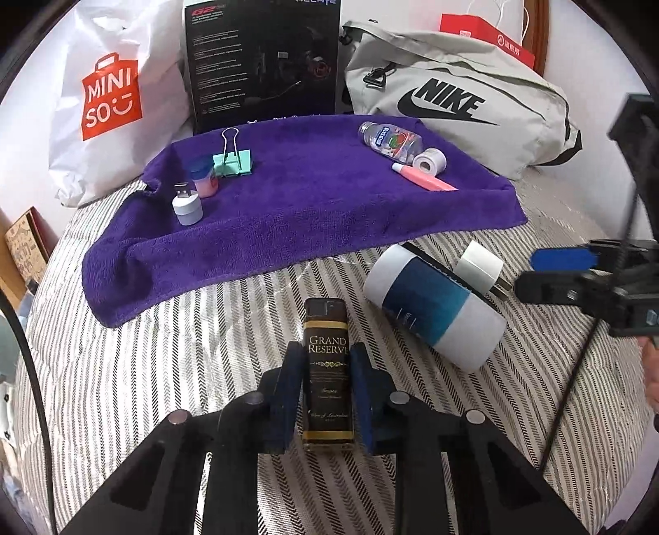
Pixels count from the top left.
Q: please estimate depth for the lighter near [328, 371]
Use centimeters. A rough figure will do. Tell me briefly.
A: Looks like 11 cm.
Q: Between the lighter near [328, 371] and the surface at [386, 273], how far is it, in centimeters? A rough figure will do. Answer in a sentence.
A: It's about 5 cm.
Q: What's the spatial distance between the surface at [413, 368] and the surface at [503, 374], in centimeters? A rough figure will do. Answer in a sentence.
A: That's roughly 6 cm.
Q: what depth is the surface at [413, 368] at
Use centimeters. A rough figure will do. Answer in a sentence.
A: It's about 12 cm away.
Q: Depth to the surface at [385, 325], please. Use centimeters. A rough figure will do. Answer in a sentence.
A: That's 14 cm.
